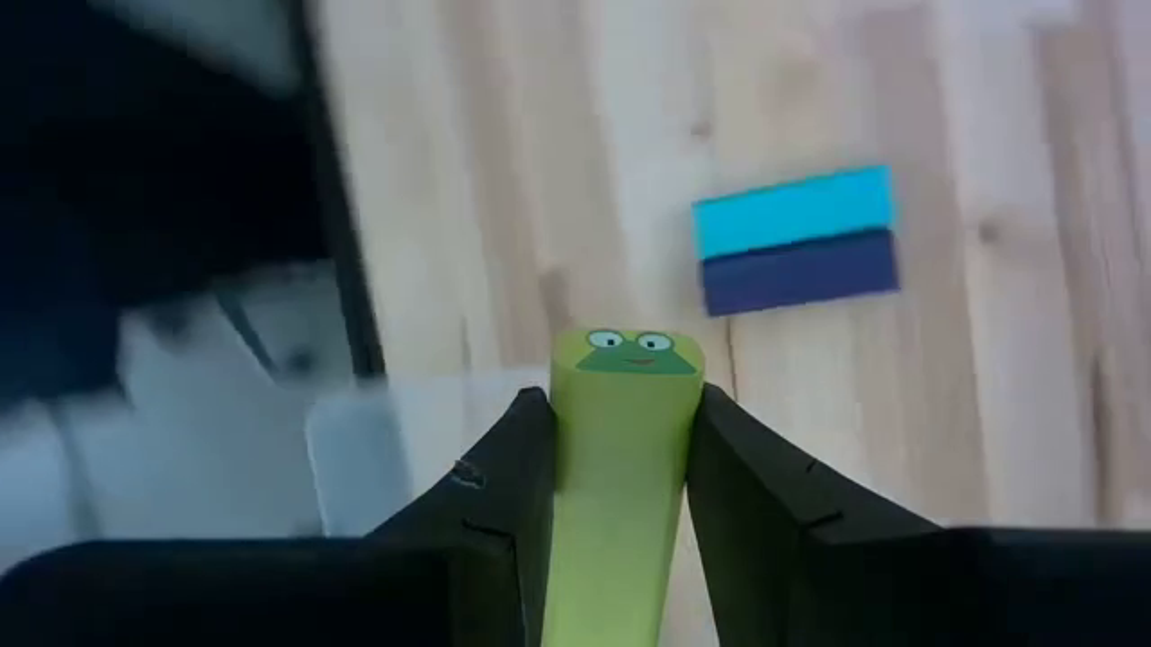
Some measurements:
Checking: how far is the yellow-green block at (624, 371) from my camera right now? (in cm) 9.2 centimeters
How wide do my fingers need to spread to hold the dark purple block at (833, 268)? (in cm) 2.4 centimeters
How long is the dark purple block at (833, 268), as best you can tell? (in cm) 7.3 centimeters
